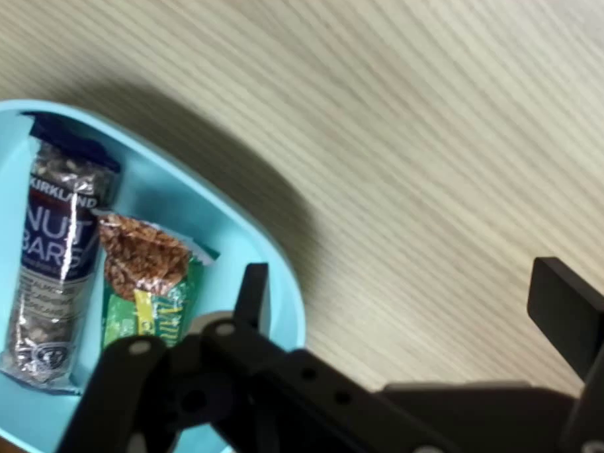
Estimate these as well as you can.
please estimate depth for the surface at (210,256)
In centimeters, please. 22.0
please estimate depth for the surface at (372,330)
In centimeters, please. 24.2
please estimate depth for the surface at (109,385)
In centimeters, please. 9.7
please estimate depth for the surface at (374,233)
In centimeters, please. 22.3
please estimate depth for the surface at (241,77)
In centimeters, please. 20.5
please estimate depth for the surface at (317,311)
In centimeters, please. 24.2
